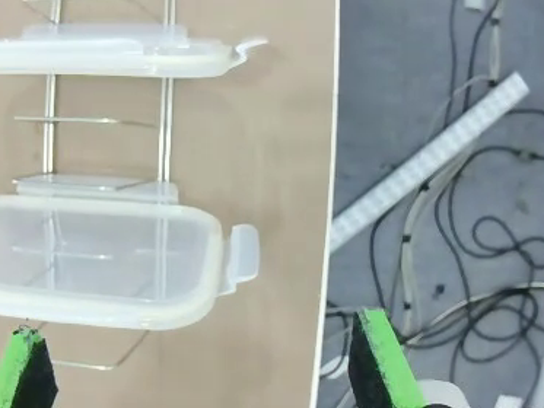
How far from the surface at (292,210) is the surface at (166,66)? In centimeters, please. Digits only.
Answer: 18
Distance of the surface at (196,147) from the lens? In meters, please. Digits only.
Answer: 0.38
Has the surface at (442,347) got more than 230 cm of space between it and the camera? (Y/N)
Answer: N
